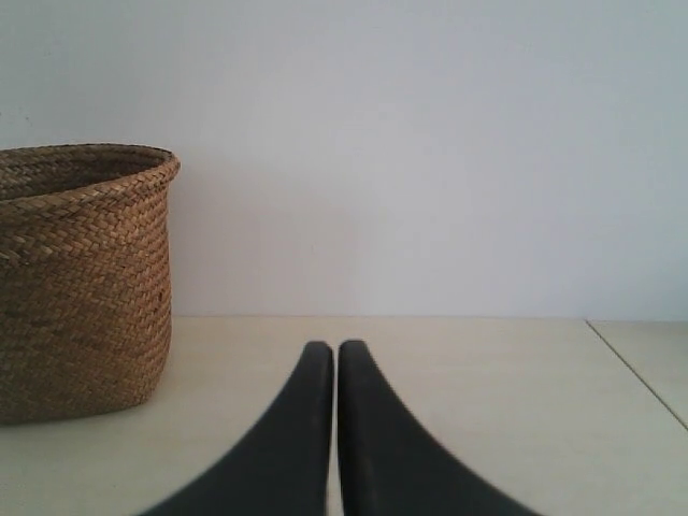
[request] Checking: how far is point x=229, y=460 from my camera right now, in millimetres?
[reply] ~71 mm
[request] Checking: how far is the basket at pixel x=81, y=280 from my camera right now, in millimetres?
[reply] ~460 mm
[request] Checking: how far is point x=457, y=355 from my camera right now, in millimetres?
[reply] ~639 mm
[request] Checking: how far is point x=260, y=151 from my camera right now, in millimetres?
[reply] ~637 mm
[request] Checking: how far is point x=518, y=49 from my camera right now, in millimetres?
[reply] ~596 mm
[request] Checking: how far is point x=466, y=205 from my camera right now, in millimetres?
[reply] ~664 mm
